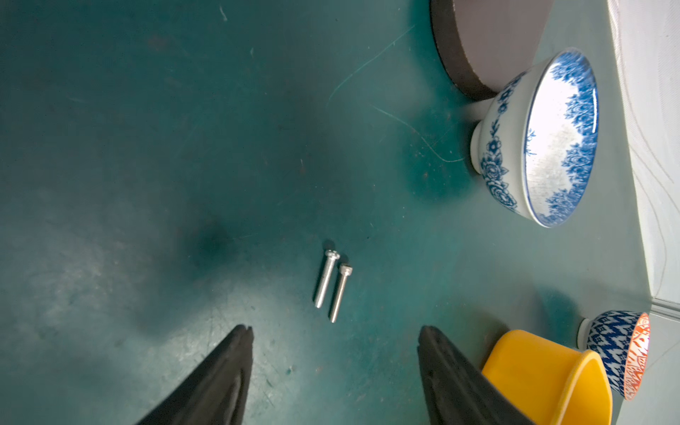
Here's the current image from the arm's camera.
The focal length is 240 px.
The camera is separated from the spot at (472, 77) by 18 centimeters.
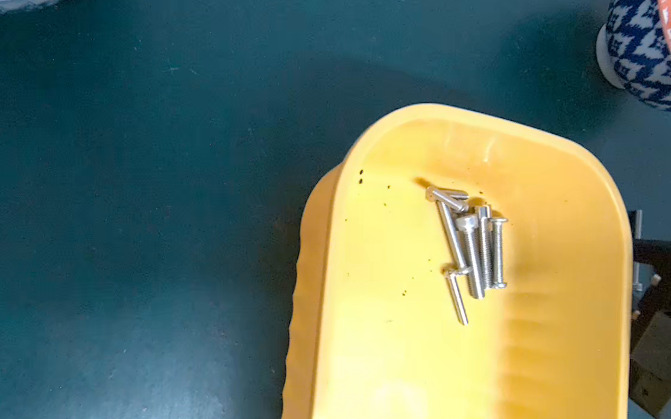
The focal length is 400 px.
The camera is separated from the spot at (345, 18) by 24 centimeters.
